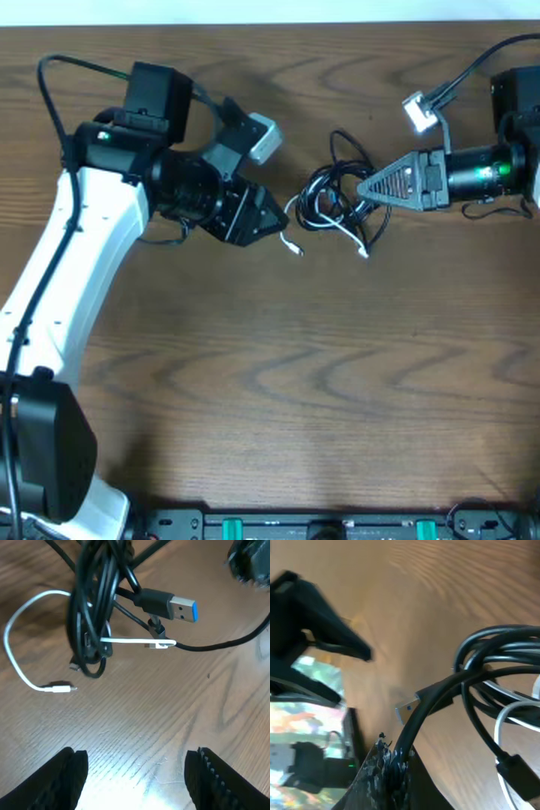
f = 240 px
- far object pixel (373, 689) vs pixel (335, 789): pixel (373, 689)
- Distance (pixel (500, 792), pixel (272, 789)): 147.0 centimetres
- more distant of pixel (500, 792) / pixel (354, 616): pixel (354, 616)
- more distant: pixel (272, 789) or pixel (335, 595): pixel (272, 789)
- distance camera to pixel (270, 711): 105.8 centimetres
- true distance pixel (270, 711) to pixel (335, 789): 74.0 centimetres
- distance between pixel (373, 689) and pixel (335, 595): 44.0 centimetres
